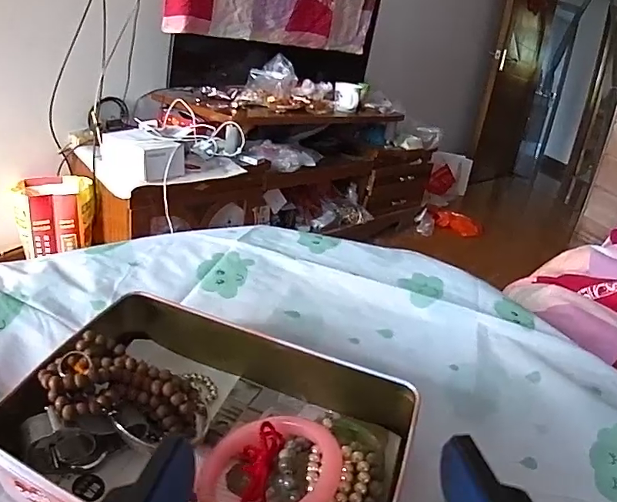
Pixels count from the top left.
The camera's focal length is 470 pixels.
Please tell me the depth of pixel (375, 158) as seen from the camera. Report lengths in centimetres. about 181.2 cm
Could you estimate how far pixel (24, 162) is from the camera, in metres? about 1.294 m
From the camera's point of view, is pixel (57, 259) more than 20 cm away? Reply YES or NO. YES
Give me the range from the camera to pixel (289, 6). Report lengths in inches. about 60.5 in
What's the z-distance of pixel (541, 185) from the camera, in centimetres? about 393.1 cm
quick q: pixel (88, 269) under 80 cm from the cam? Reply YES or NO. YES
